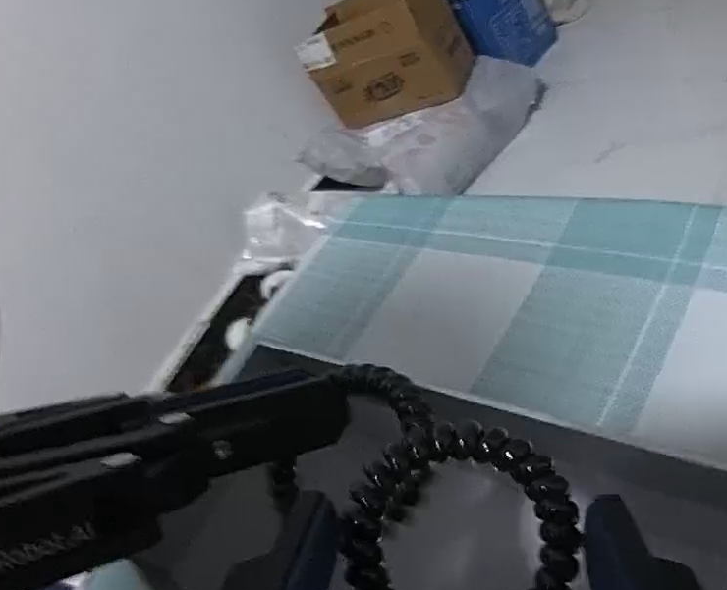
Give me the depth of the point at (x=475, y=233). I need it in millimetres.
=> Roughly 301 millimetres from the viewpoint.
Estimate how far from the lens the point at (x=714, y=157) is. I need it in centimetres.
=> I'd estimate 82.2 centimetres.
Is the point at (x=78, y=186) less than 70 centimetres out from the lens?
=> No
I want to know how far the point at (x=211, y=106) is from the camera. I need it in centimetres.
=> The depth is 109.9 centimetres.
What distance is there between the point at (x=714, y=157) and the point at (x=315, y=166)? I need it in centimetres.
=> They're about 76.7 centimetres apart.
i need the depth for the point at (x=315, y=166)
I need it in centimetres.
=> I'd estimate 123.7 centimetres.
